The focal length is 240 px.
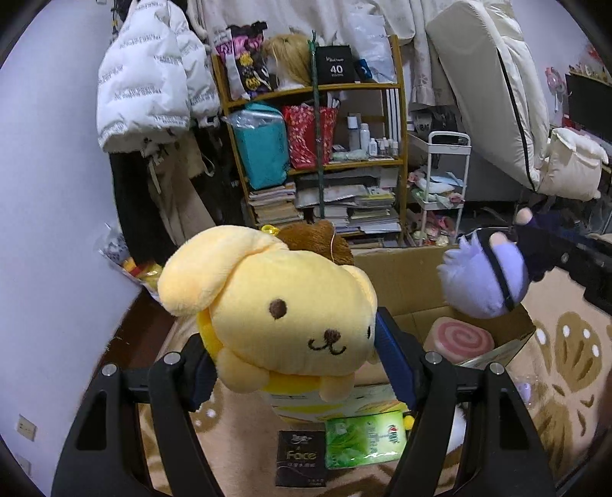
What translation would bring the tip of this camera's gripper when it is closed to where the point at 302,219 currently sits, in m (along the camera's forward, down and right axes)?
(0.893, -0.165, 0.000)

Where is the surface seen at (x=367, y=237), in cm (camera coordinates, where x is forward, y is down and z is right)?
(108.6, -5.3, 30.3)

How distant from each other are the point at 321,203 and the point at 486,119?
756 millimetres

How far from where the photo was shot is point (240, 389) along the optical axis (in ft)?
0.251

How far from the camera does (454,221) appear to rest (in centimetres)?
116.2

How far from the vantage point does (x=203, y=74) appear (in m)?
0.566

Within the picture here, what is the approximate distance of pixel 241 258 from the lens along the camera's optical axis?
8.6 centimetres

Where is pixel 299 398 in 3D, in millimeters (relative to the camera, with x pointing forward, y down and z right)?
(145, 107, -2)

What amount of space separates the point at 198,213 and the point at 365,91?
3.084ft

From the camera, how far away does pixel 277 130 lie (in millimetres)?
770

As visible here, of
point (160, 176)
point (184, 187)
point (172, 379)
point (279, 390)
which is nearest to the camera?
point (172, 379)

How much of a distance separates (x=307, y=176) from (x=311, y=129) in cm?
21.2

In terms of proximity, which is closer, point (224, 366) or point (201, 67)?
point (224, 366)

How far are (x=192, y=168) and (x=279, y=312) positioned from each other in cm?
92.2

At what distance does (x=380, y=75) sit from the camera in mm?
683

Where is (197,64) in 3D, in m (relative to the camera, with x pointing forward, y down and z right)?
(0.532, -0.597, -0.339)

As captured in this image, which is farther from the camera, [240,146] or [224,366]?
[240,146]

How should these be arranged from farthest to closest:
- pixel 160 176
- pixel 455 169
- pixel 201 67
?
pixel 455 169
pixel 160 176
pixel 201 67

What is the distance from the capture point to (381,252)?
248 mm

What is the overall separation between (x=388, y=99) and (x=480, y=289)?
108.1cm

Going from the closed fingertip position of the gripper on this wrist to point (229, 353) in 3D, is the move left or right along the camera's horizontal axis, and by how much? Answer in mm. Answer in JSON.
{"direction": "left", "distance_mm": 27}

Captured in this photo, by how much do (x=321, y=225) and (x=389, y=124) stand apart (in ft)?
3.578

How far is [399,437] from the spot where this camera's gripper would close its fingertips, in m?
0.163

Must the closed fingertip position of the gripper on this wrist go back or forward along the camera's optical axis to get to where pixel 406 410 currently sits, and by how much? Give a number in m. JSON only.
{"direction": "forward", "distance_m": 0.043}

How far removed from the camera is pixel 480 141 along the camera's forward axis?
0.707 metres

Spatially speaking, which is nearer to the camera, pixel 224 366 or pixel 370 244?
pixel 224 366

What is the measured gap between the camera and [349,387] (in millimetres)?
93
